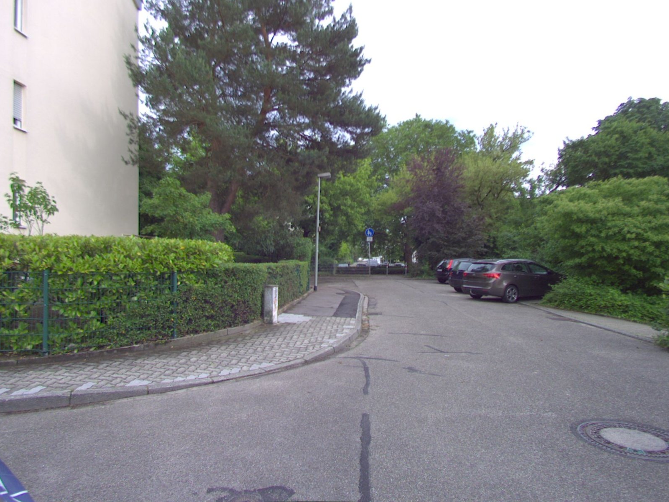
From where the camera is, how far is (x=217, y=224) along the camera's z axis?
10942mm

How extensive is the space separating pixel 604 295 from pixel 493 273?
3217 mm

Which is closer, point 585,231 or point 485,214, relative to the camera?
point 585,231

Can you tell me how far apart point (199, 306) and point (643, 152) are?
1249 inches

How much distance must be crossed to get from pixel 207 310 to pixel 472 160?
3366 cm

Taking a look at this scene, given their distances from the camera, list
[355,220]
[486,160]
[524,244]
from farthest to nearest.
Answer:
[486,160] → [355,220] → [524,244]

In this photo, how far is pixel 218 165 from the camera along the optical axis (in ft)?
47.0

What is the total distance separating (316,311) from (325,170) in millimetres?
8861

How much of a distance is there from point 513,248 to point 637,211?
11.6 meters

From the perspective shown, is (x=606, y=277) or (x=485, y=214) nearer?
(x=606, y=277)

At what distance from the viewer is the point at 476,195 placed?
31.3 m

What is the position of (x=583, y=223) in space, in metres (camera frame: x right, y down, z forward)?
(7.99, -0.87, 13.79)

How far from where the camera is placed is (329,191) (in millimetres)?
27221

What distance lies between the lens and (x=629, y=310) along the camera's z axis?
12.8 meters

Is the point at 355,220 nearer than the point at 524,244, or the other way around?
the point at 524,244

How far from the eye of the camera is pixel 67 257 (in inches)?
232

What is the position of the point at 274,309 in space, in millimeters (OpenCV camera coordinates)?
(-1234, 1154, 8434)

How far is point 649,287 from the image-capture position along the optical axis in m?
14.0

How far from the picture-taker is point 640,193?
1420cm

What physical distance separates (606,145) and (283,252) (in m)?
23.1

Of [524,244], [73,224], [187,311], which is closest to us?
[187,311]

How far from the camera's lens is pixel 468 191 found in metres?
31.6

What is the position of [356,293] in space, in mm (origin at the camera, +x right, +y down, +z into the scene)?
(880, 1712, 17442)
